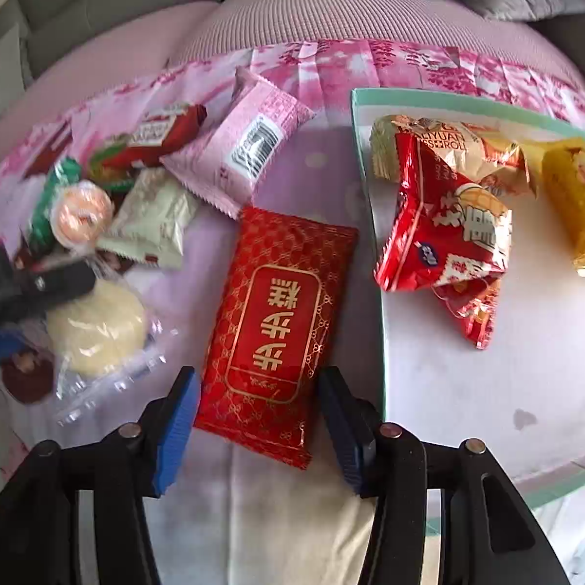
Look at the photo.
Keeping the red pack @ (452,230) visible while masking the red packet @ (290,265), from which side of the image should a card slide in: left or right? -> left
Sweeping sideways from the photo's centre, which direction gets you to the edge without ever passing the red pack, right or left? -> left
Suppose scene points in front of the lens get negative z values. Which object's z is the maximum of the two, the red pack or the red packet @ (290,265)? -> the red pack
